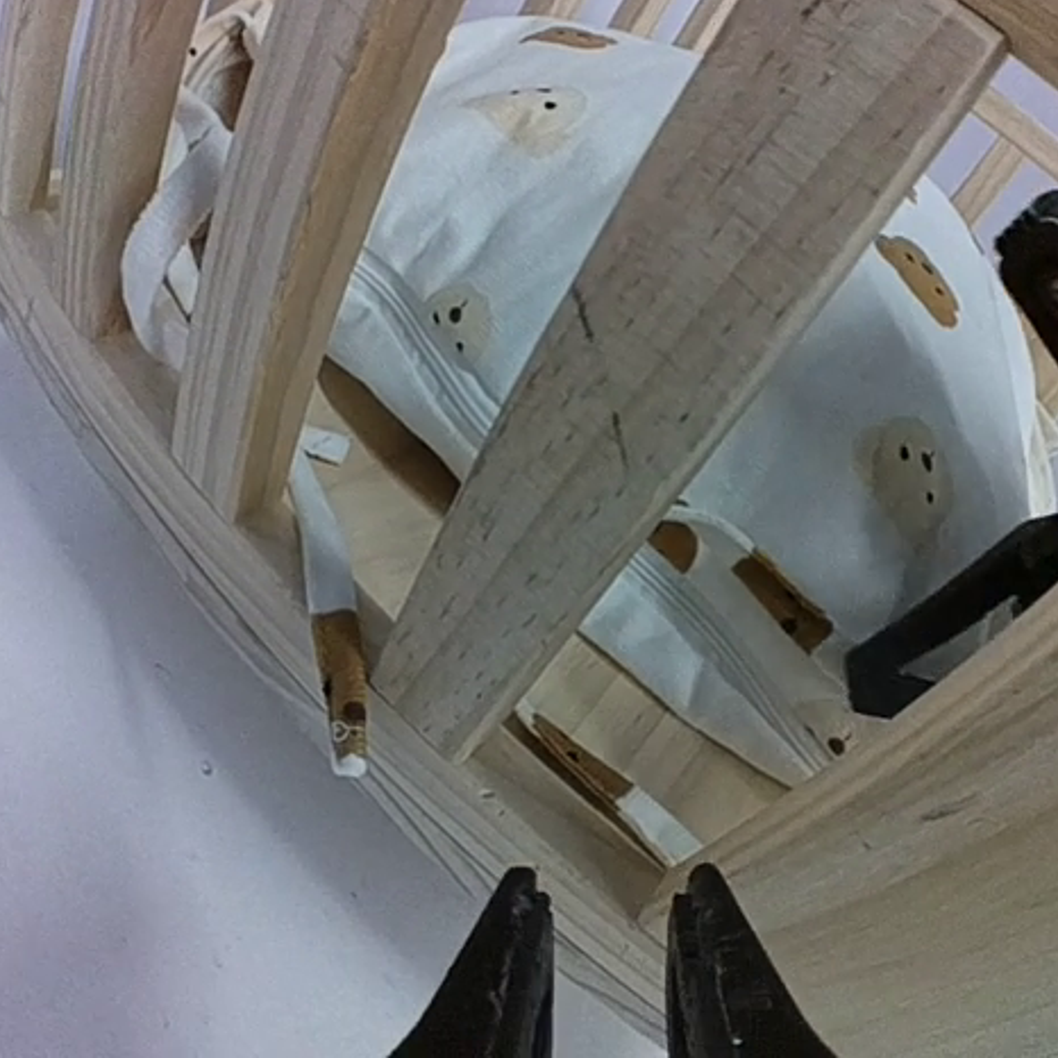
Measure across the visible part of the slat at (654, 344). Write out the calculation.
True span ≈ 2.5 cm
Opposite edges: (575, 288), (741, 407)
Apparent span = √((741 - 575)² + (407 - 288)²) = 204 px
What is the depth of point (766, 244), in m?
0.079
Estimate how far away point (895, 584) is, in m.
0.200
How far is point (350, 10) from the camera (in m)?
0.091
